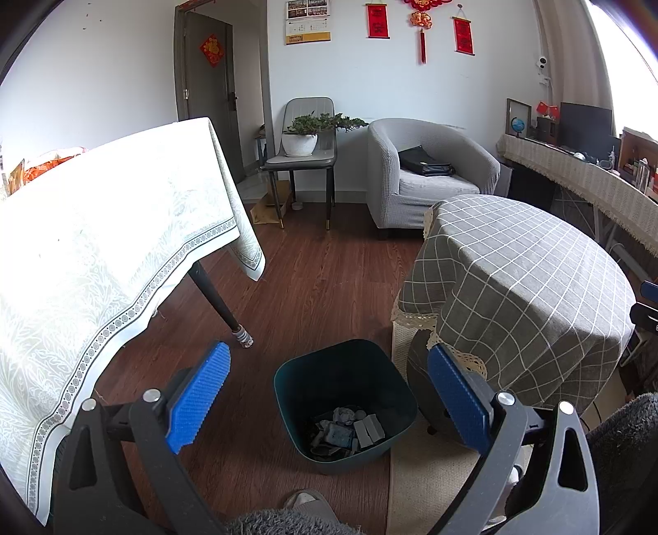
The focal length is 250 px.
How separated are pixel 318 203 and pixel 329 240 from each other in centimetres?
62.3

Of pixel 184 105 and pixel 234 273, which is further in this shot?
pixel 184 105

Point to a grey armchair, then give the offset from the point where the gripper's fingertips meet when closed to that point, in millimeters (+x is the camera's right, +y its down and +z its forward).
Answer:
(428,177), offset (542, -546, 1085)

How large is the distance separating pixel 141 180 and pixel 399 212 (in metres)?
1.16

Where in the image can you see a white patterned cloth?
[103, 255]

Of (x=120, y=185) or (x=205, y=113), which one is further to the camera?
(x=205, y=113)

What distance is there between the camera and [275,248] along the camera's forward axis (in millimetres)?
1378

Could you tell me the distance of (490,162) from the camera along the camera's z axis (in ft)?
3.44

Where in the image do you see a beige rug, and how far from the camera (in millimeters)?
[428, 473], 452 millimeters

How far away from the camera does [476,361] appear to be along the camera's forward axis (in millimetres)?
310

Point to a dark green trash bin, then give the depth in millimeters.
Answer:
(370, 375), 532 millimeters

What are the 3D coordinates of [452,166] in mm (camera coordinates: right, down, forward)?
(763, -643, 1304)

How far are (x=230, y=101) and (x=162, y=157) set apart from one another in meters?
2.60

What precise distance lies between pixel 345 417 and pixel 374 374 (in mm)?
173

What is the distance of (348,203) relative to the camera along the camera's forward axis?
189.2cm

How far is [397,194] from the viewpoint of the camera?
3.839 feet

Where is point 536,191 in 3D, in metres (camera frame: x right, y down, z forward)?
(1.510, -0.588, 1.291)

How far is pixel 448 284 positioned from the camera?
0.39m

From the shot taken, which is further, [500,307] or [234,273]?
[234,273]

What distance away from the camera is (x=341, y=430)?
0.55 m

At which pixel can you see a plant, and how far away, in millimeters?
[310, 125], 1226 millimeters

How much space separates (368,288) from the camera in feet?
3.53
